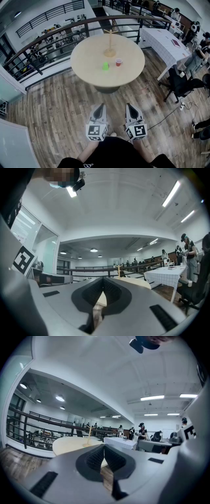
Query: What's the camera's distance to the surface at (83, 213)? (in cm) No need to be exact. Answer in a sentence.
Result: The range from the camera to the surface at (83, 213) is 200 cm.
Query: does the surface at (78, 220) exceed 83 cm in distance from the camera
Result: Yes
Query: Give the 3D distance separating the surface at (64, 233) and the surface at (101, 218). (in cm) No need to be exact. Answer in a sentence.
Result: The Euclidean distance from the surface at (64, 233) to the surface at (101, 218) measures 188 cm.
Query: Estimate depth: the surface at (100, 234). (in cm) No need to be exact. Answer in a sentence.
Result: The depth of the surface at (100, 234) is 174 cm.
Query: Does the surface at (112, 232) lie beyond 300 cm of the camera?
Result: No
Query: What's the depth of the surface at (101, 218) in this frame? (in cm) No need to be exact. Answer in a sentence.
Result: In camera coordinates, the surface at (101, 218) has a depth of 196 cm.
